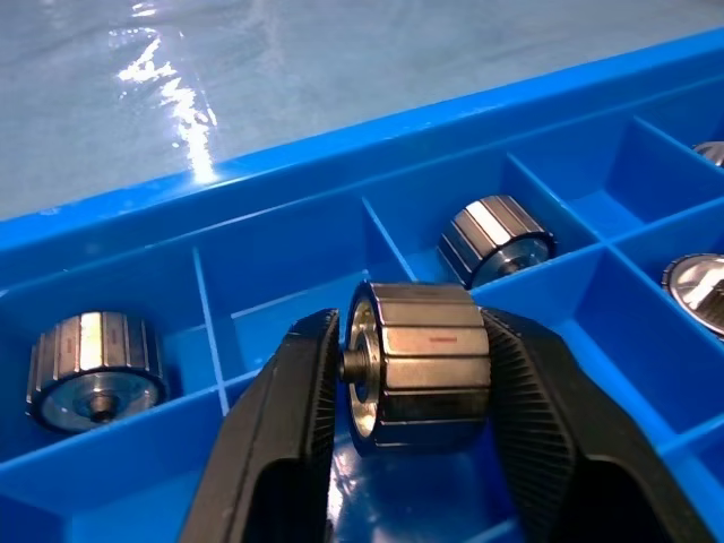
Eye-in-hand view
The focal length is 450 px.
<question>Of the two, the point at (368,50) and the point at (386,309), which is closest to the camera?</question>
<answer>the point at (386,309)</answer>
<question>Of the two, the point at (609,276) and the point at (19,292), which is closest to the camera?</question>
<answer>the point at (19,292)</answer>
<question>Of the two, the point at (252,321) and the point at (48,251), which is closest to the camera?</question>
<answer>the point at (48,251)</answer>
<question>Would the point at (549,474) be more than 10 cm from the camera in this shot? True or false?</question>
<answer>false</answer>
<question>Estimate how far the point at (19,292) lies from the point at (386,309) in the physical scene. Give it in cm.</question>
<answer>9.7 cm</answer>
